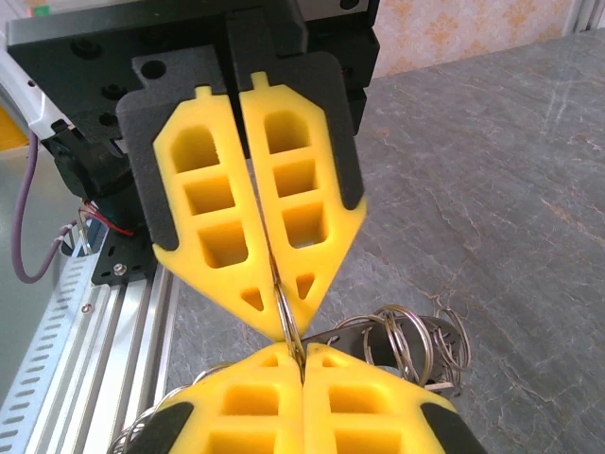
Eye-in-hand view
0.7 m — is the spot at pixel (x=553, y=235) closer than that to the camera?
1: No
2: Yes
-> 2
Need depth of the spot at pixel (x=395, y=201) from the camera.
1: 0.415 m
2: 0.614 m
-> 1
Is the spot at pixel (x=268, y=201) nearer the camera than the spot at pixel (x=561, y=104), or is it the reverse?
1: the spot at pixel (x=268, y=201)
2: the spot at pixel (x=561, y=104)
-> 1
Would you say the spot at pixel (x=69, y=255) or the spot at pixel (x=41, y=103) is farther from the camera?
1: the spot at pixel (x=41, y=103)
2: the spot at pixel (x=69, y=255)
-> 2
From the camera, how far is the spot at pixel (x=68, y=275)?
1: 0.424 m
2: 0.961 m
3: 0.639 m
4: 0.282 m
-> 1
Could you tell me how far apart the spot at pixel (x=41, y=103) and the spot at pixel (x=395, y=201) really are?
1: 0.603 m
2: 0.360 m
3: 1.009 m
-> 2
